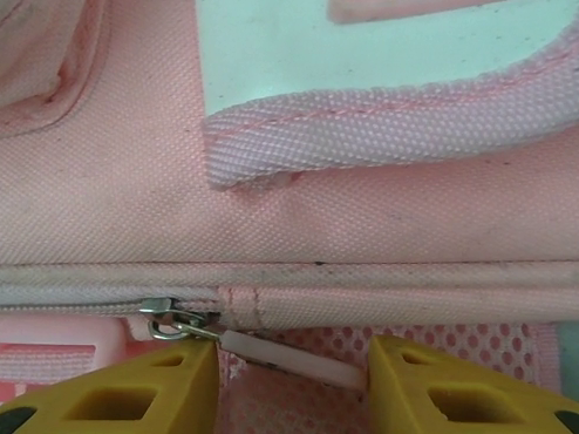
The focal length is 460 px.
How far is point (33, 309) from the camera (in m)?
0.09
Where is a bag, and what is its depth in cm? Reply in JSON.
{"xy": [516, 259], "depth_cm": 8.1}
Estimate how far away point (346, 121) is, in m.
0.07
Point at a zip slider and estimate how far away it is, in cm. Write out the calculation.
Location: (260, 352)
Opposite edges: (144, 313), (365, 372)
Size in the image = √((365 − 144)² + (372 − 313)²) = 229 px
True size ≈ 4.4 cm
Depth = focal length × true size ÷ size in the image = 460 × 4.4 ÷ 229 = 8.8 cm
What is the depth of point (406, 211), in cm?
8.0
